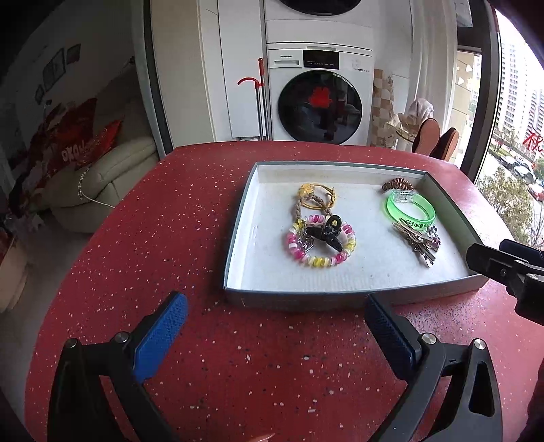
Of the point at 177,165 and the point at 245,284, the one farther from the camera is the point at 177,165.
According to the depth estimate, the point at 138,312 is 6.7 in from the camera.
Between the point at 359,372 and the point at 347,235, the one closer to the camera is the point at 359,372.
